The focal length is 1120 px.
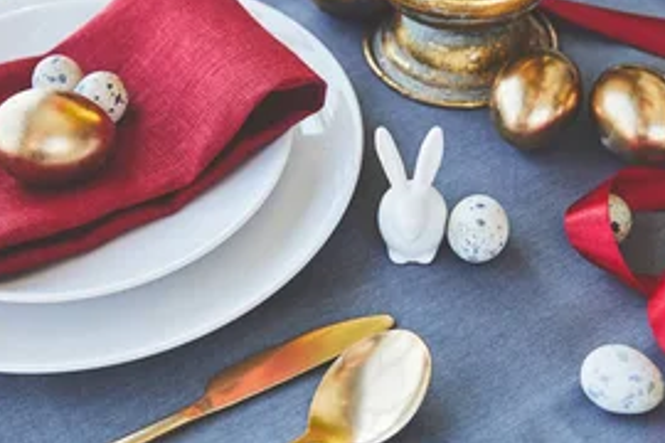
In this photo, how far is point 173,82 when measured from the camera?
533 millimetres

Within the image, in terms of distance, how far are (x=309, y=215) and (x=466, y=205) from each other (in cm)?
7

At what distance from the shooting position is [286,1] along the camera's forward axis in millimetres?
664

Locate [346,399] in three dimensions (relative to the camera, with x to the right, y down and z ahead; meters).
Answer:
(0.01, 0.07, 0.45)

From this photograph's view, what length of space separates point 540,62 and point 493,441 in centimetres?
20

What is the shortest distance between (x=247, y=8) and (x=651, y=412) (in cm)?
31

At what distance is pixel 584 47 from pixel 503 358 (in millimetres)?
222

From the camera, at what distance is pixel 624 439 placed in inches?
17.5

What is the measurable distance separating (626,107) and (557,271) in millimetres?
90

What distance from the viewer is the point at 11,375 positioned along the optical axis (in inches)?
18.7

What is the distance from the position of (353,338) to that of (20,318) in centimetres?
14

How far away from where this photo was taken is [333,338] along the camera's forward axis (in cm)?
48

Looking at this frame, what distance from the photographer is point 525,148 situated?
1.83ft

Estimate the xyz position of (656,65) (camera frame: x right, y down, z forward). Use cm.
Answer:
(18, -9, 61)

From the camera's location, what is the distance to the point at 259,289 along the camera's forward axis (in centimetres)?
48

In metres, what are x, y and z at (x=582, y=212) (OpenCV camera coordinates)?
(0.11, 0.00, 0.50)

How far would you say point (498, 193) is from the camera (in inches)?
21.5

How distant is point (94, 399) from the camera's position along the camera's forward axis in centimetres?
47
